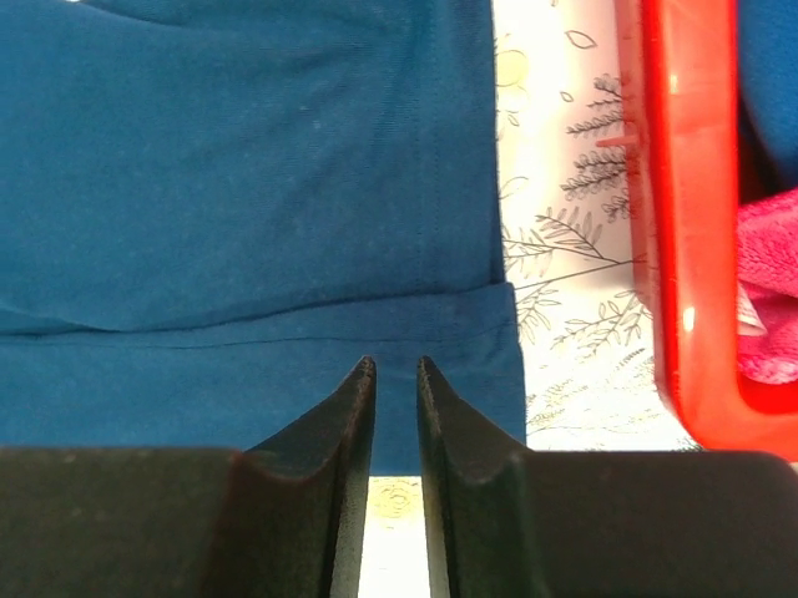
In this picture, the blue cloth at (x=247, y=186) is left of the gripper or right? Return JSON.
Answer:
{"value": "left"}
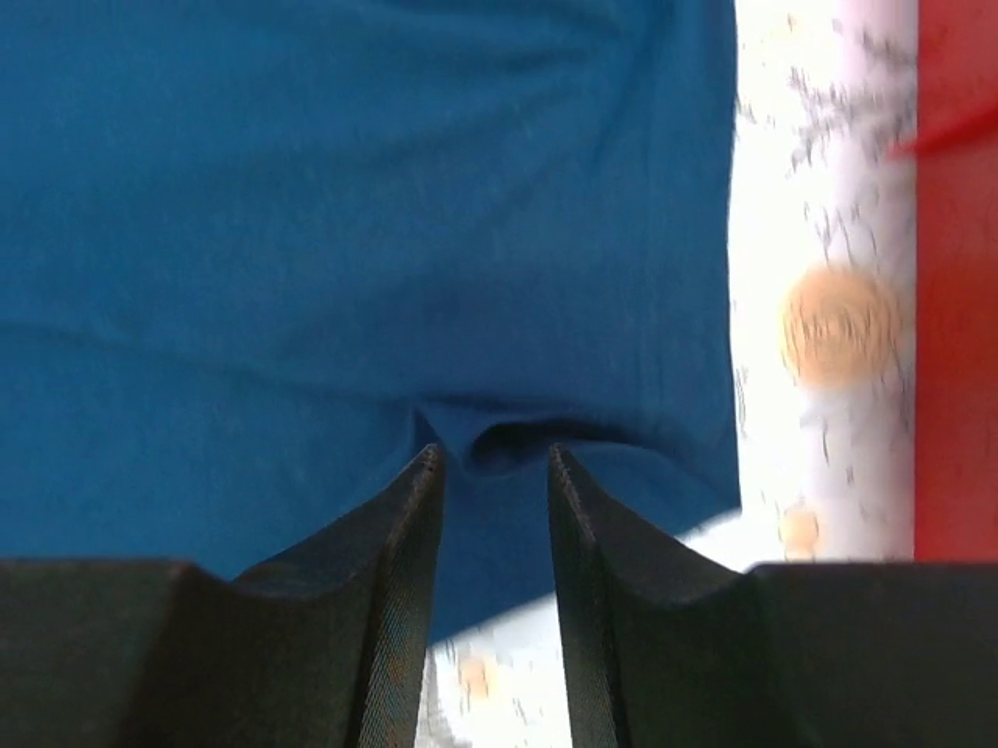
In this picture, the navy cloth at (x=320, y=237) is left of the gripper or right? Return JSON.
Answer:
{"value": "left"}
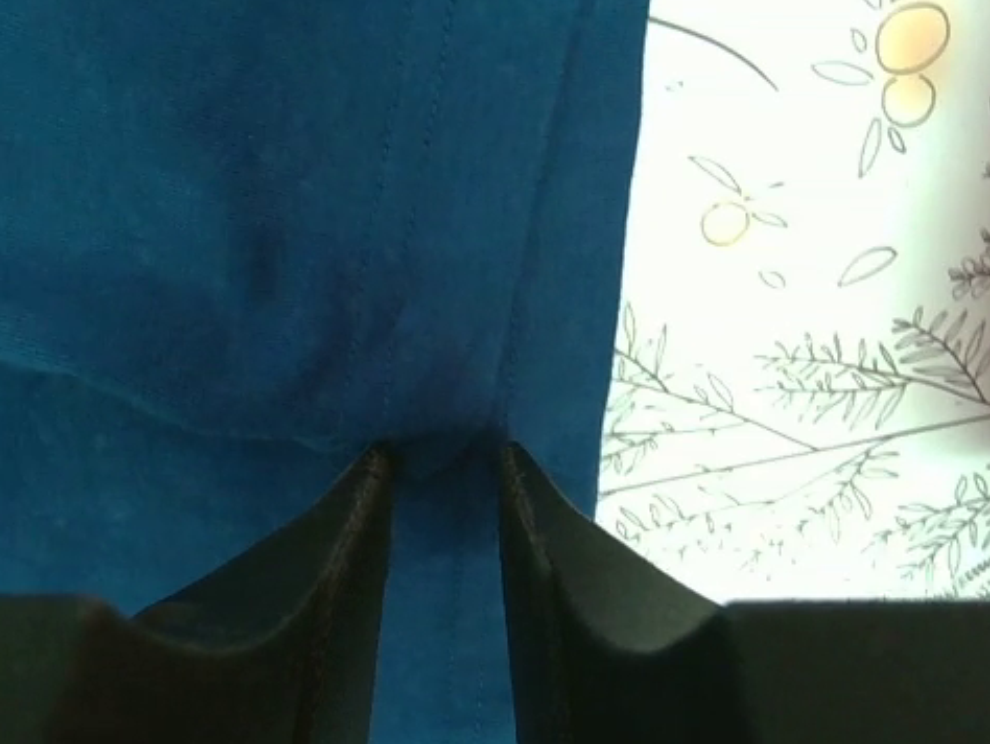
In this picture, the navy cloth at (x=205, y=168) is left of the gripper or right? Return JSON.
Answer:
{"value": "left"}
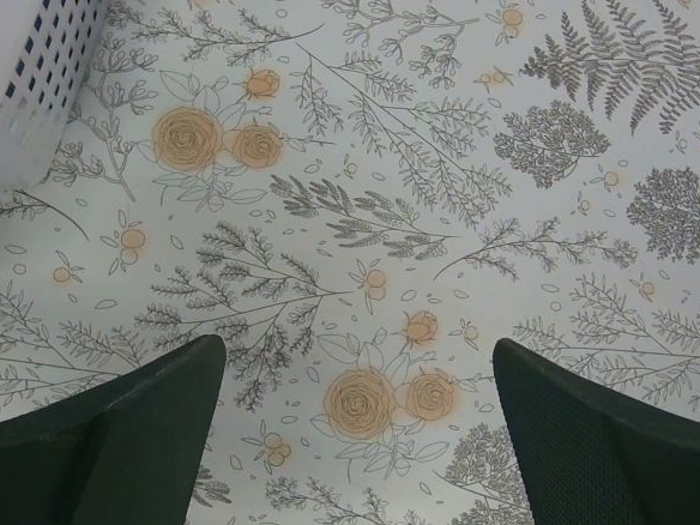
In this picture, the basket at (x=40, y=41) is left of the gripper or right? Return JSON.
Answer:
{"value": "left"}
